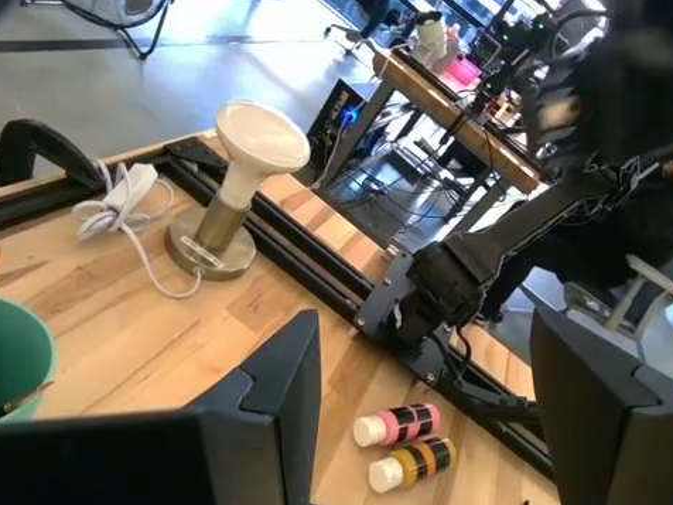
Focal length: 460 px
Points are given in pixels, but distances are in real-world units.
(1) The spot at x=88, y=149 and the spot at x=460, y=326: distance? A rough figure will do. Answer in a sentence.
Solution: Measured point to point, the spot at x=88, y=149 and the spot at x=460, y=326 are 173 centimeters apart.
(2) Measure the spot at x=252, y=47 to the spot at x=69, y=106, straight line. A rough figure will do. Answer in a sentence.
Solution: Measured in 3D, the distance from the spot at x=252, y=47 to the spot at x=69, y=106 is 170 centimeters.
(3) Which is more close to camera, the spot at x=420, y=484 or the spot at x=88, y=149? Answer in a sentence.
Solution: Of the spot at x=420, y=484 and the spot at x=88, y=149, the camera is closer to the spot at x=420, y=484.
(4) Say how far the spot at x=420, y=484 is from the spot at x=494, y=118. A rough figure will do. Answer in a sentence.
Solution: A string stretched from the spot at x=420, y=484 to the spot at x=494, y=118 would measure 164 centimeters.
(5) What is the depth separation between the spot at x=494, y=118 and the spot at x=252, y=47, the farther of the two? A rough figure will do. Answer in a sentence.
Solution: The difference in camera distance, the spot at x=252, y=47 minus the spot at x=494, y=118, is 151 centimeters.
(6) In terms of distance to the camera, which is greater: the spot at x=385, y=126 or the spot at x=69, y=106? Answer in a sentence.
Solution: From the camera's viewpoint, the farther of the spot at x=385, y=126 and the spot at x=69, y=106 is the spot at x=385, y=126.
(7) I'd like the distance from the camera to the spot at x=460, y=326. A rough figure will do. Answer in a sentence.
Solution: Measured from the camera, the spot at x=460, y=326 is 55 centimeters away.
